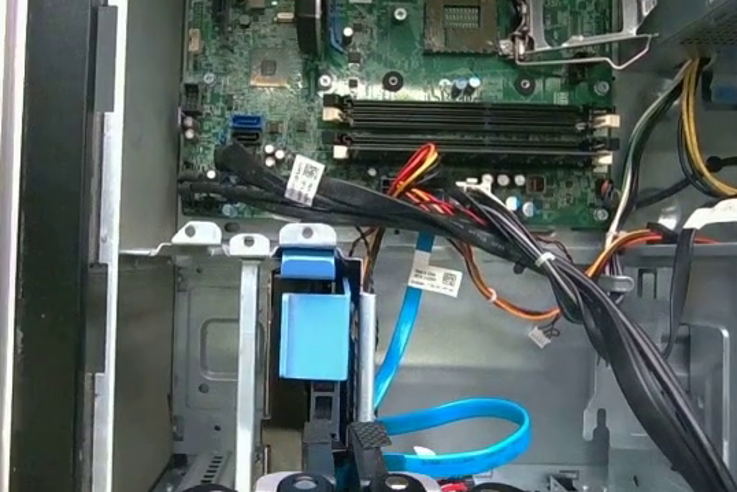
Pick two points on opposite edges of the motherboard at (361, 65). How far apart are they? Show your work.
Actual span: about 24.1 cm
Endpoints: (184, 65), (610, 65)
Apparent span = 610 - 184 = 426 px
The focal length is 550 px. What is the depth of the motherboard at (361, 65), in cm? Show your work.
Depth = focal length * actual span / apparent span = 550 * 24.1 / 426 = 31.1 cm
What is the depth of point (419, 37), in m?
0.31
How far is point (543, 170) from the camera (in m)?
0.30
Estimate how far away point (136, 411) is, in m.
0.24
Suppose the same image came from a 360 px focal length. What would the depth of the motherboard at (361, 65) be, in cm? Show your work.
Depth = focal length * actual span / apparent span = 360 * 24.1 / 426 = 20.4 cm
